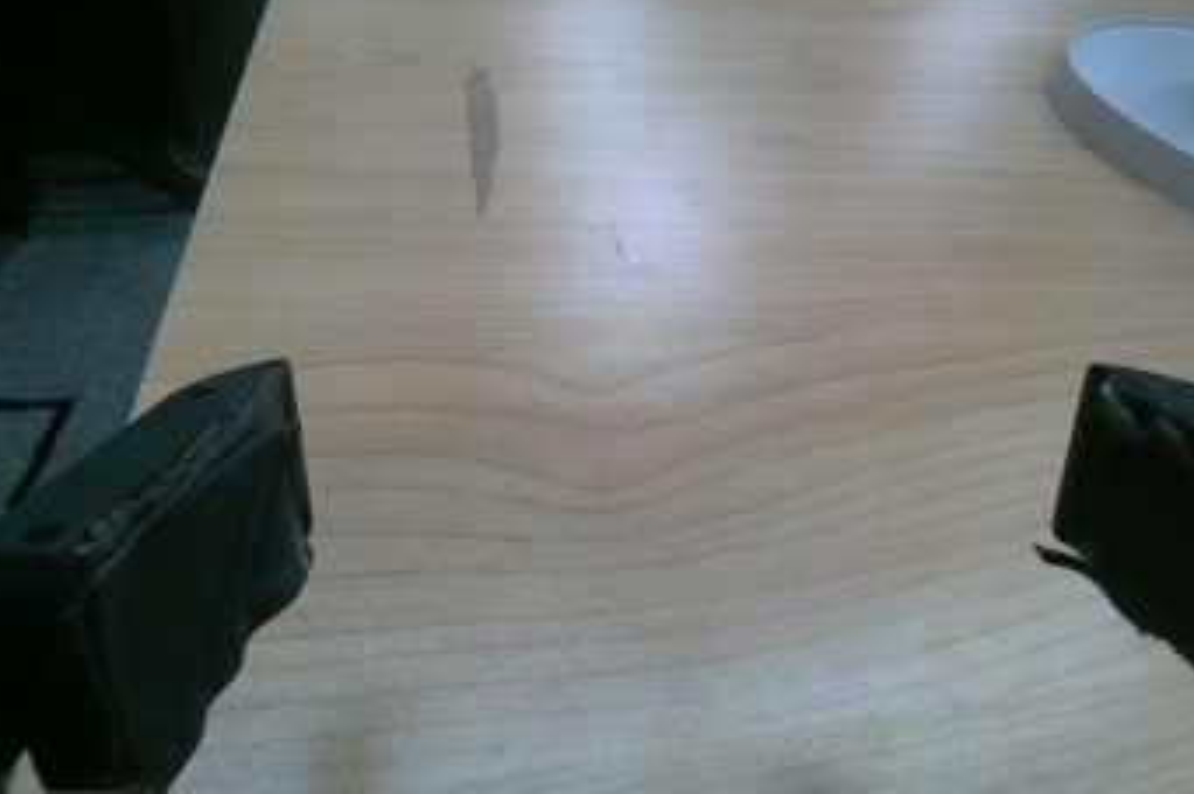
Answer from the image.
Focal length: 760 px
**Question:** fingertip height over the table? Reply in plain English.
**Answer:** I'd estimate 34 millimeters.

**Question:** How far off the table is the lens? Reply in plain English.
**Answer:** The camera is at 119 millimeters.

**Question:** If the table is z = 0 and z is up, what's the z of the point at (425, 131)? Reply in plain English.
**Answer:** It's 0 millimeters up.

